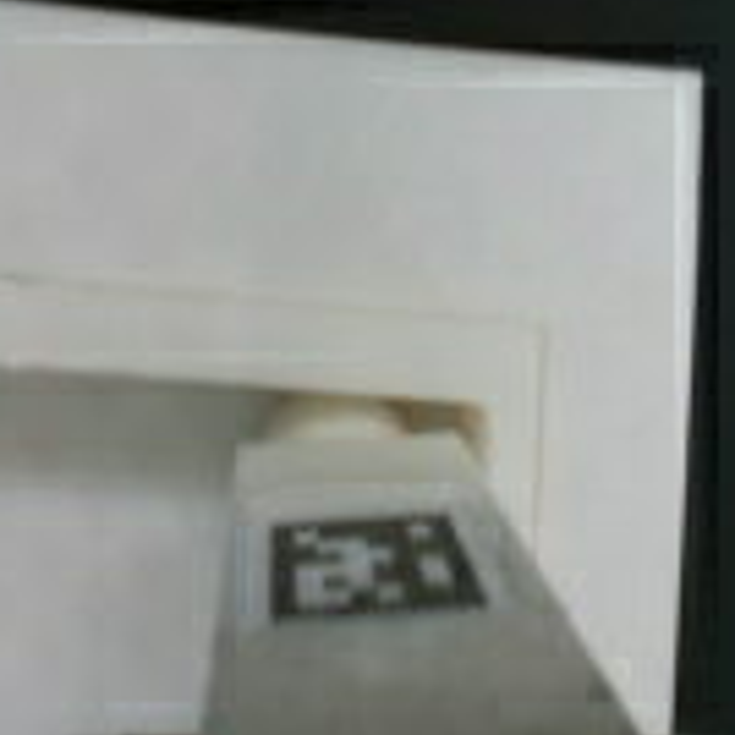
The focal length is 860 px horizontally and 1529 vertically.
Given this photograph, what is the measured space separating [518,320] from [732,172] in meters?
0.053

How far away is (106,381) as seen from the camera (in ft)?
0.460

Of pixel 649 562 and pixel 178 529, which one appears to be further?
pixel 178 529

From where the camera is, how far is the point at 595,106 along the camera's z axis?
11.7 centimetres

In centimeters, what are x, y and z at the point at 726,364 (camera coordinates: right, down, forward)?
(6.1, 0.0, 15.2)

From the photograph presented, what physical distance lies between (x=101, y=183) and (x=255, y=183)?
0.020m

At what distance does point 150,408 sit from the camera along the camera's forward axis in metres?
0.141

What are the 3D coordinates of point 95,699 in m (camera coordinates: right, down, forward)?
(-0.046, 0.031, 0.145)

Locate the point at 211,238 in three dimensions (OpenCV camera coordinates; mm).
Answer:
(-21, -10, 114)

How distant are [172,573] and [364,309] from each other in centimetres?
4.8

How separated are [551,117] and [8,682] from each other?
101 mm

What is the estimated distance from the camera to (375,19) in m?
0.142

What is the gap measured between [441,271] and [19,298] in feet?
0.184

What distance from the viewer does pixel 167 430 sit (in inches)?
5.58

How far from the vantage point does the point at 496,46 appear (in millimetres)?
144

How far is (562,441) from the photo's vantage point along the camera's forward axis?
0.121 meters

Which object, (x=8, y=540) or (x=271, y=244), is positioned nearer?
(x=271, y=244)

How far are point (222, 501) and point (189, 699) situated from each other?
20 millimetres

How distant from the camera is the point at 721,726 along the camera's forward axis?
0.514ft

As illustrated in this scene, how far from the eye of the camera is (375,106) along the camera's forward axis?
115 millimetres
